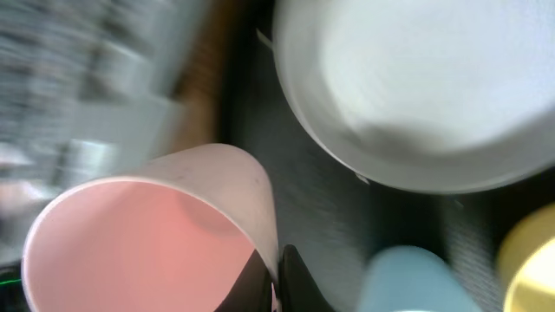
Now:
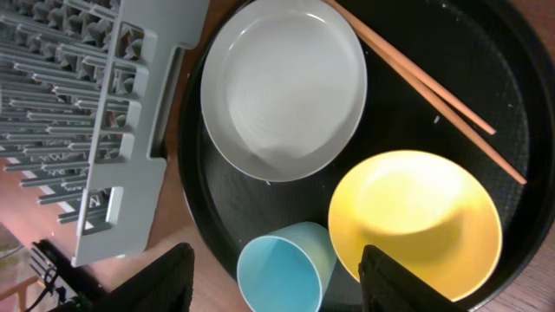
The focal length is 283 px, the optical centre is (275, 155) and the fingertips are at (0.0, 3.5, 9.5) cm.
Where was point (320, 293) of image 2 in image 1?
out of view
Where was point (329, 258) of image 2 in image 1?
out of view
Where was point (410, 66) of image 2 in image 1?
out of view
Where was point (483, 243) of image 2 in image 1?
out of view
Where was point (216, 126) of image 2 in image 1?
[297, 78]
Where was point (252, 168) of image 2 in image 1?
[342, 149]
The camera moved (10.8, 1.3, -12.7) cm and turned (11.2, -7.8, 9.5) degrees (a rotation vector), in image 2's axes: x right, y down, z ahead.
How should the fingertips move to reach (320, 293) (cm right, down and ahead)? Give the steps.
In image 1: out of view, so can't triangulate
Depth by eye: about 20.9 cm
Right of the camera = (x - centre x) * depth / focal length = (320 - 275) * 20.9 / 283 = 3.3 cm
Down from the camera = (y - centre y) * depth / focal length = (293 - 155) * 20.9 / 283 = 10.2 cm
From the fingertips = (right, down, depth) - fingertips = (3.3, 10.2, 20.9) - (0.0, 3.5, 9.5) = (3.3, 6.7, 11.4) cm
Between the fingers? no
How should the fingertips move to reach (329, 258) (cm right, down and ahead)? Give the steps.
In image 1: out of view, so can't triangulate
Depth by eye: about 24.8 cm
Right of the camera = (x - centre x) * depth / focal length = (329 - 275) * 24.8 / 283 = 4.7 cm
Down from the camera = (y - centre y) * depth / focal length = (258 - 155) * 24.8 / 283 = 9.0 cm
From the fingertips = (right, down, depth) - fingertips = (4.7, 9.0, 24.8) - (0.0, 3.5, 9.5) = (4.7, 5.5, 15.3) cm
Between the fingers? no
